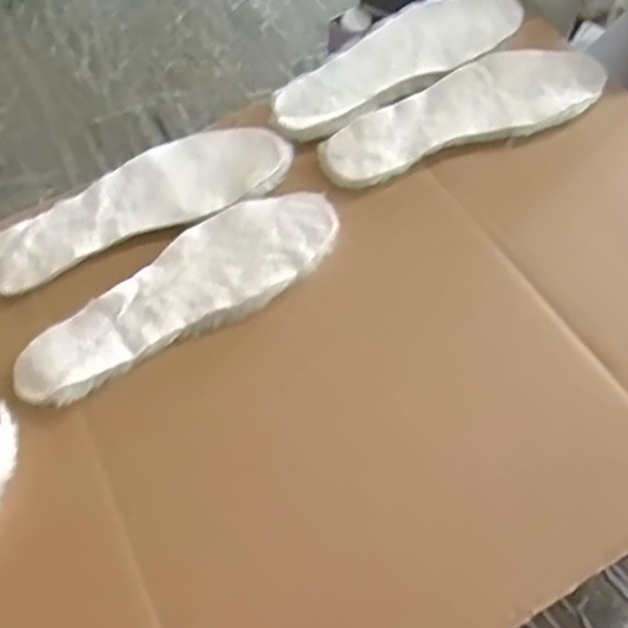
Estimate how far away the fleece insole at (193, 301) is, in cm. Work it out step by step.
Edge pixels: (12, 375), (336, 212)
True span: about 30.3 cm
Span in pixels = sqrt((336 - 12)^2 + (375 - 212)^2) = 363 px
Focal length: about 740 px
Depth = focal length * true span / span in pixels = 740 * 30.3 / 363 = 61.8 cm
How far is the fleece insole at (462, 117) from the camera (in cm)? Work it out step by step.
Edge pixels: (317, 156), (601, 65)
True span: about 28.3 cm
Span in pixels = sqrt((601 - 317)^2 + (156 - 65)^2) = 298 px
Depth = focal length * true span / span in pixels = 740 * 28.3 / 298 = 70.3 cm
